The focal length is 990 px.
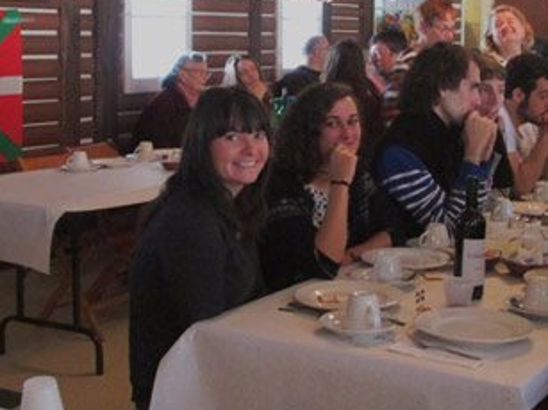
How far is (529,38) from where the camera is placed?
6.98 m

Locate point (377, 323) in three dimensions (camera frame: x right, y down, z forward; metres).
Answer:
(0.24, 0.27, 2.27)

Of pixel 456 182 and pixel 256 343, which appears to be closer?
pixel 256 343

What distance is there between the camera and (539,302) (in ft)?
8.17

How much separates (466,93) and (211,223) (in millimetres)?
1556

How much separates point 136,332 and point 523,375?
102 cm

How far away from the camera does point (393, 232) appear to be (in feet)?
11.1

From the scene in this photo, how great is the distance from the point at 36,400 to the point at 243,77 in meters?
5.79

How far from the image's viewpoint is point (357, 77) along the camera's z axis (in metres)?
5.55

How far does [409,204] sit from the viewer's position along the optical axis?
3.52 m

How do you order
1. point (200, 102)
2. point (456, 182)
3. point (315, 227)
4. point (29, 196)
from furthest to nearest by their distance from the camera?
point (29, 196) → point (456, 182) → point (315, 227) → point (200, 102)

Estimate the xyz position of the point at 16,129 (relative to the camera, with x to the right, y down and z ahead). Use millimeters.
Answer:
(-1553, -462, 6143)

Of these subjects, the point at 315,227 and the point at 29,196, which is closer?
the point at 315,227

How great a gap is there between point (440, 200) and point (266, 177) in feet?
3.21

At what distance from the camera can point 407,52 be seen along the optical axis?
278 inches

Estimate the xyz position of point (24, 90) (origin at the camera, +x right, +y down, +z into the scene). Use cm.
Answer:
(-154, -71, 625)

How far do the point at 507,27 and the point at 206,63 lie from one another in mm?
2173

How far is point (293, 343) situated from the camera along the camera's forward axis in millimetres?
2261

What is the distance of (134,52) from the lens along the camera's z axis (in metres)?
7.23

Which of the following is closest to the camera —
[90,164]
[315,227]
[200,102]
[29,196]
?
[200,102]

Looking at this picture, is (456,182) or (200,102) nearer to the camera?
(200,102)

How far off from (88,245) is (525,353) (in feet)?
11.1

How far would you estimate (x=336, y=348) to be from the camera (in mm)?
2209
